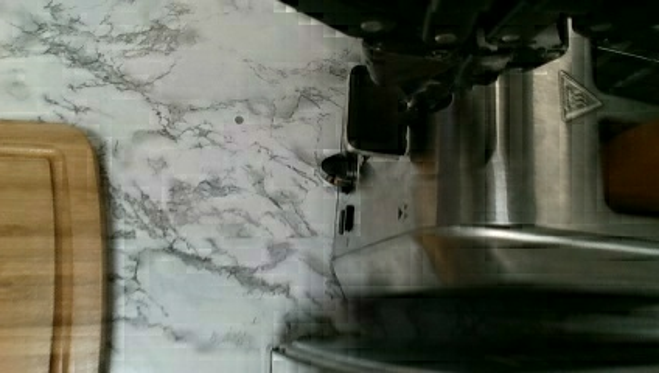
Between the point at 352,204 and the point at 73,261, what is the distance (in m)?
0.169

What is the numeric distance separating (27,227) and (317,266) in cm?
18.2

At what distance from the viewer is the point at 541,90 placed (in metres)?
0.188

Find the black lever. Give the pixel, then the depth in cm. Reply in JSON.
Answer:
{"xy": [376, 112], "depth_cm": 20.0}

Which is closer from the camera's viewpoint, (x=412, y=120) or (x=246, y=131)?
(x=412, y=120)

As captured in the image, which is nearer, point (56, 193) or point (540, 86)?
point (540, 86)

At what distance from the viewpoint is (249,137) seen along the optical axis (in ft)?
1.150

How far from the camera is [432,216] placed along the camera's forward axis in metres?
0.195

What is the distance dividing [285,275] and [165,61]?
0.177 meters

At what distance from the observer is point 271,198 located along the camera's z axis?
0.344 m

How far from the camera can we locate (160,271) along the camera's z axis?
31.4 centimetres

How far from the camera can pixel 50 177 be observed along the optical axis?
0.295m

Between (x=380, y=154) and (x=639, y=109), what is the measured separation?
0.106 metres

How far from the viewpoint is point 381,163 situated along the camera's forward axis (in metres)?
0.246

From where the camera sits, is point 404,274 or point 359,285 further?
point 359,285

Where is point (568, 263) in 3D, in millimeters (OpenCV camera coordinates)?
(88, 31, 184)

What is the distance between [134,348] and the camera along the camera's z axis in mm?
299

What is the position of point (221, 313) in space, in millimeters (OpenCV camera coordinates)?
(-76, 87, 317)
